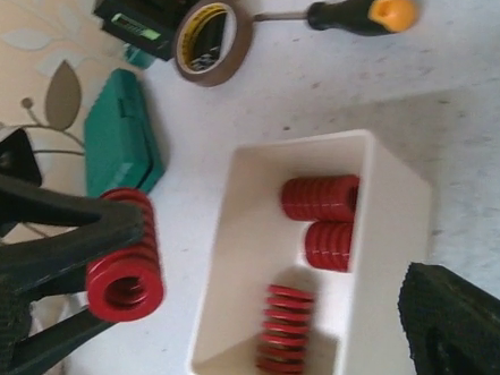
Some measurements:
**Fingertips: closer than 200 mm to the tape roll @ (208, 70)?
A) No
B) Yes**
A) No

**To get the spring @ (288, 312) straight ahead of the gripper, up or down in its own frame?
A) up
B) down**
B) down

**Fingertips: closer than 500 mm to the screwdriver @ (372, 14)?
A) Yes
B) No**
A) Yes

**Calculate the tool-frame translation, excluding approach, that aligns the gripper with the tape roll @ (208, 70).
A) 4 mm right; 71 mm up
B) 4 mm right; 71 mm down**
B) 4 mm right; 71 mm down

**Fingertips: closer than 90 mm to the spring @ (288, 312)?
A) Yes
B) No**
B) No

